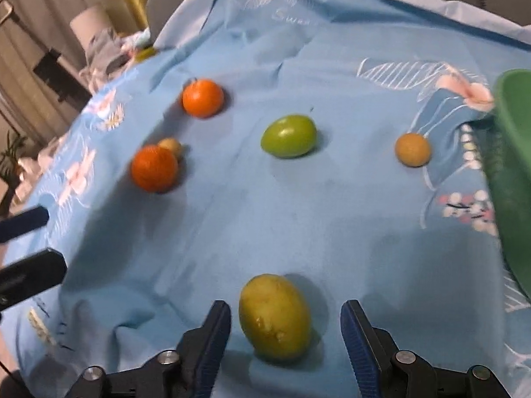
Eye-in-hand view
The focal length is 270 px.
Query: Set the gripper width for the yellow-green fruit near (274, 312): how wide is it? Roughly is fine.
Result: Somewhere near 3 cm.
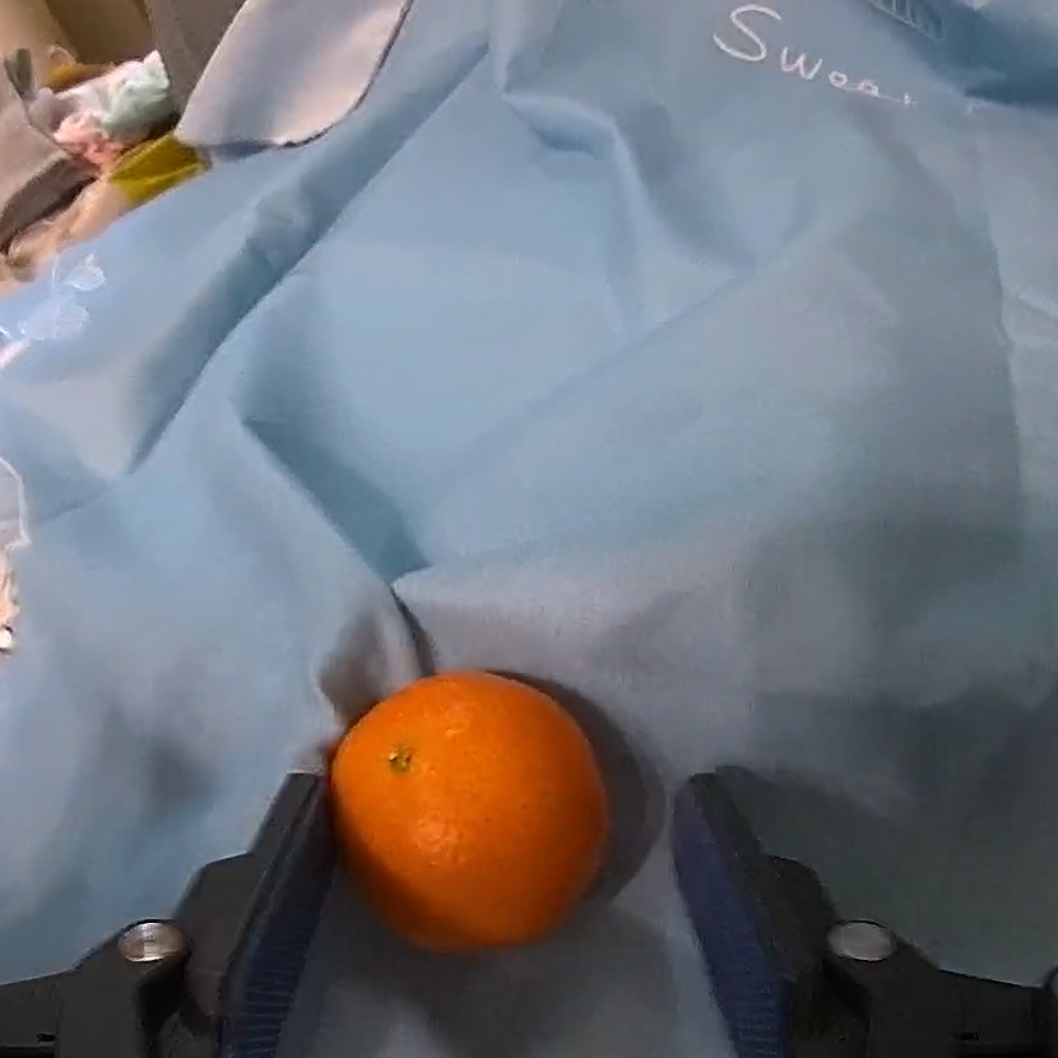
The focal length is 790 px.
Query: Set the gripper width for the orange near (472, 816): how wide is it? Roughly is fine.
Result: Somewhere near 4 cm.
